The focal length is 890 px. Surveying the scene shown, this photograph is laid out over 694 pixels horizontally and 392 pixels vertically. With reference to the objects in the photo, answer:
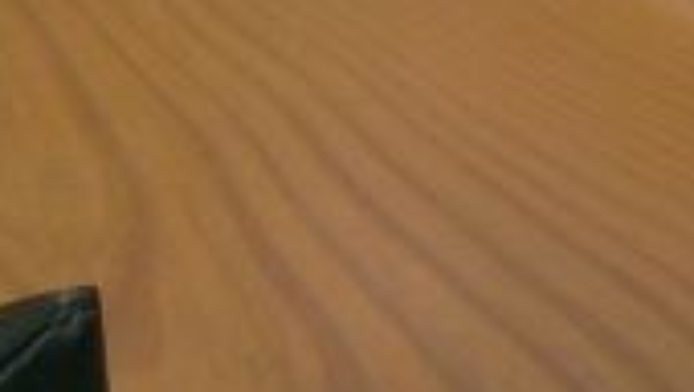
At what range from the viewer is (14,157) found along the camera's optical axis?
193 millimetres

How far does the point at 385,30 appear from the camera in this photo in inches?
7.99

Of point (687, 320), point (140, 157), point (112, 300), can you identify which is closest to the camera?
point (687, 320)

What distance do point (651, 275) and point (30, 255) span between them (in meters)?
0.115

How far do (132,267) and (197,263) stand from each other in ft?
0.040

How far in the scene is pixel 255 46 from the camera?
20.5cm

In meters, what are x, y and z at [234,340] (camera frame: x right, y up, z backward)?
(-0.019, -0.025, -0.156)

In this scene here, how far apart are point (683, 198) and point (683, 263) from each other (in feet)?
0.050

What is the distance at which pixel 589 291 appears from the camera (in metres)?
0.151

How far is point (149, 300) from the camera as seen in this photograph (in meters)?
0.164

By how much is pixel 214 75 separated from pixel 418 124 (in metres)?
0.048

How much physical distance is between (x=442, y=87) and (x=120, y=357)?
8.4cm

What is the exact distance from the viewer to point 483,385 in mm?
143

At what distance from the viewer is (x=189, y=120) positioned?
0.633 feet

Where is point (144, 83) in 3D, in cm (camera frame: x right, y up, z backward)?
(-4.3, 2.4, -20.2)

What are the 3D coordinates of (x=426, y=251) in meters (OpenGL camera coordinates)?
(0.015, -0.010, -0.162)

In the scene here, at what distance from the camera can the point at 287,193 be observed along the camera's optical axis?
0.176m

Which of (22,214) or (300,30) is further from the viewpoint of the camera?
(300,30)

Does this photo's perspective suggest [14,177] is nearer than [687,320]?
No

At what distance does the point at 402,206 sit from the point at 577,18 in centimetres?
6.5

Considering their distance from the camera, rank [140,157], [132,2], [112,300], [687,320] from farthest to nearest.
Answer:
[132,2], [140,157], [112,300], [687,320]

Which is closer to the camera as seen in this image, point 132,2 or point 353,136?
point 353,136

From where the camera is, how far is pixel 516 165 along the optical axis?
0.564 feet
